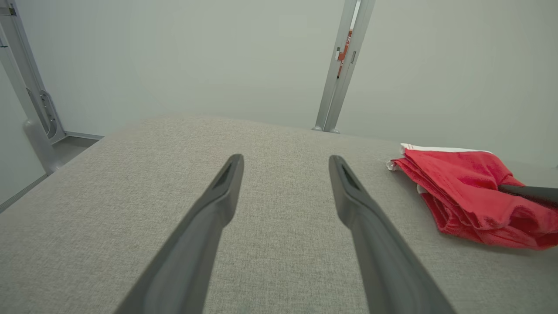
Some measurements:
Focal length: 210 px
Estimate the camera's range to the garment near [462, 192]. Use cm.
24.0 cm
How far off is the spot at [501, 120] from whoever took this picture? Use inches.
27.7 in
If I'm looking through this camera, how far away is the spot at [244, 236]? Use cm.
21.3 cm
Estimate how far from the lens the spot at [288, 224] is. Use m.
0.230 m
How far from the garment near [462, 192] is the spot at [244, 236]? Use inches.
9.9 in
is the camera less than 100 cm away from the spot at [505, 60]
yes
